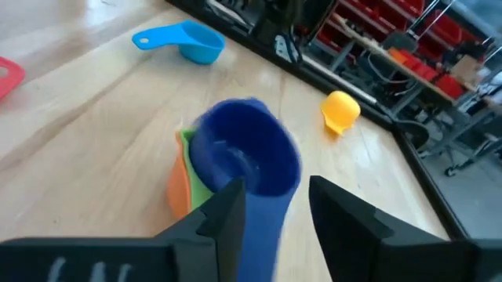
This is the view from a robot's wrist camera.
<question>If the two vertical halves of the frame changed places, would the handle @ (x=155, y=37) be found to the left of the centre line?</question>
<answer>no</answer>
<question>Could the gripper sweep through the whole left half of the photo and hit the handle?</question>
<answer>yes</answer>
